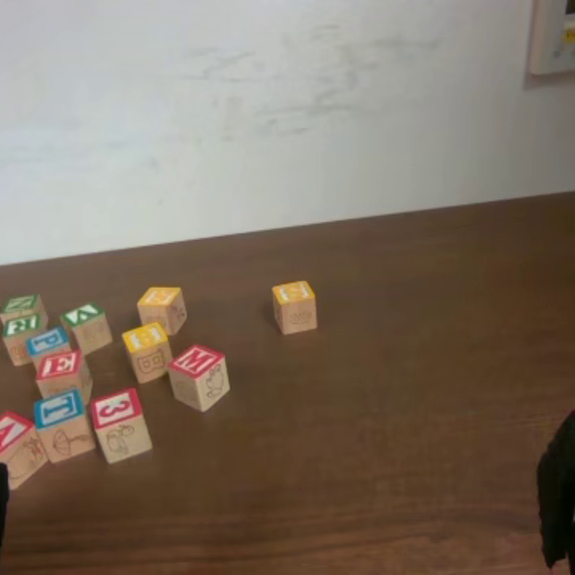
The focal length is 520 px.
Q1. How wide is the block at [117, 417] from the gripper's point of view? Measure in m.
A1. 0.029 metres wide.

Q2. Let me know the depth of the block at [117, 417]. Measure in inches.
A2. Close to 12.8 inches.

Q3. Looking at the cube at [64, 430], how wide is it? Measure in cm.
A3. Close to 3.1 centimetres.

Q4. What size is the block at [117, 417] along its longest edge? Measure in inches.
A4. Somewhere around 1.6 inches.

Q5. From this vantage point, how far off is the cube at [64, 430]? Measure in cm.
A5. I'd say 32.9 centimetres.

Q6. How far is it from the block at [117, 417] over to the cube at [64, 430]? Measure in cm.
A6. About 3.6 centimetres apart.

